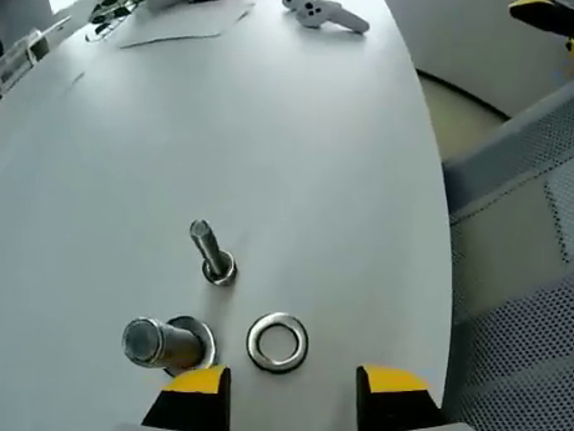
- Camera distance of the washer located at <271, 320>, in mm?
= 154
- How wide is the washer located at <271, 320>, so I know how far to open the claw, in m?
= 0.035
